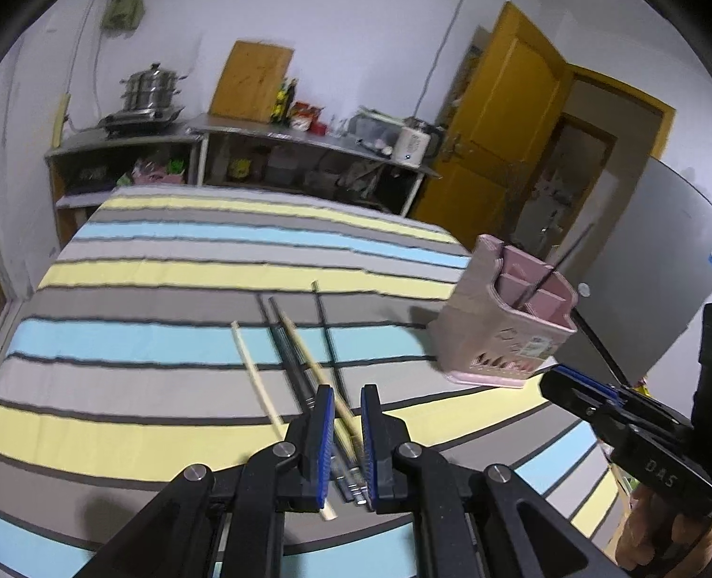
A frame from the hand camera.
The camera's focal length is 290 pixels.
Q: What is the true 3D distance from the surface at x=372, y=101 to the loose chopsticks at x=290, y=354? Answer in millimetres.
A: 1642
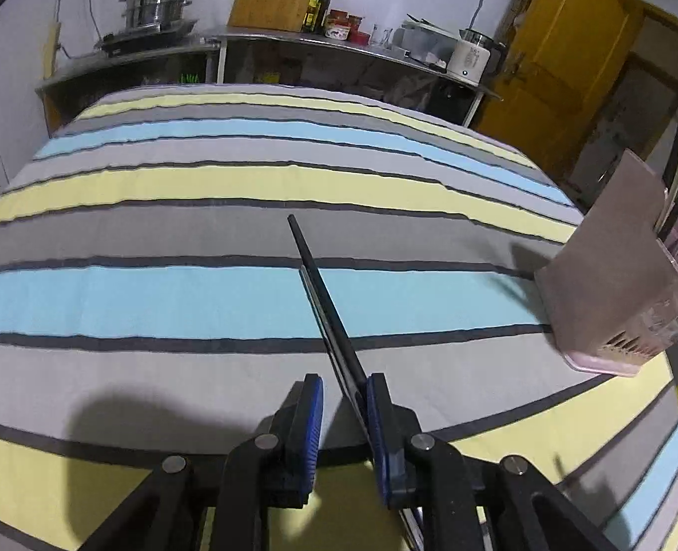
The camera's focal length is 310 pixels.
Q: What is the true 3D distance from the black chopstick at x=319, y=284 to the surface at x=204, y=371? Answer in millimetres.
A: 74
